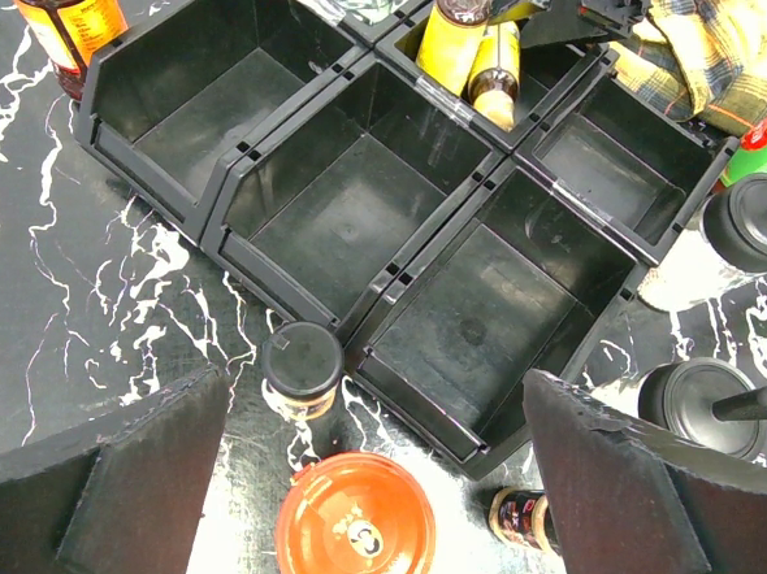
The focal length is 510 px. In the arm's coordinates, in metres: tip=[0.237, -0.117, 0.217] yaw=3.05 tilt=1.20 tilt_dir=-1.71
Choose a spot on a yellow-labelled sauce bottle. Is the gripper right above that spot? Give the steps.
Yellow-labelled sauce bottle: at (456, 22)
Where the gripper would land: (338, 441)
Offset right in the image ≈ 0.059 m
Offset up in the image ≈ 0.257 m
Image right, in the arm's axes = (cos(yaw), sin(yaw)) = (cos(3.05), sin(3.05)) = (-0.996, 0.091)
Image up, in the arm's axes = (-sin(yaw), cos(yaw)) = (-0.091, -0.996)
Move = offset right × image right + offset up × image up = 0.059 × (-0.996, 0.091) + 0.257 × (-0.091, -0.996) = (-0.082, -0.251) m
New position = tip + move = (0.237, -0.117) + (-0.082, -0.251) = (0.155, -0.368) m
Distance to move = √((-0.082)² + (-0.251)²) = 0.264 m
Lined up (within 0.02 m)? 0.264 ≥ 0.02, so no
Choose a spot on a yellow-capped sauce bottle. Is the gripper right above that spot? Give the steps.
Yellow-capped sauce bottle: at (69, 29)
Where the gripper would land: (338, 441)
Offset right in the image ≈ -0.187 m
Offset up in the image ≈ 0.246 m
Image right, in the arm's axes = (cos(yaw), sin(yaw)) = (cos(3.05), sin(3.05)) = (-0.996, 0.091)
Image up, in the arm's axes = (-sin(yaw), cos(yaw)) = (-0.091, -0.996)
Move = offset right × image right + offset up × image up = -0.187 × (-0.996, 0.091) + 0.246 × (-0.091, -0.996) = (0.164, -0.262) m
New position = tip + move = (0.237, -0.117) + (0.164, -0.262) = (0.401, -0.379) m
Distance to move = √(0.164² + (-0.262)²) = 0.309 m
Lined up (within 0.02 m)? 0.309 ≥ 0.02, so no
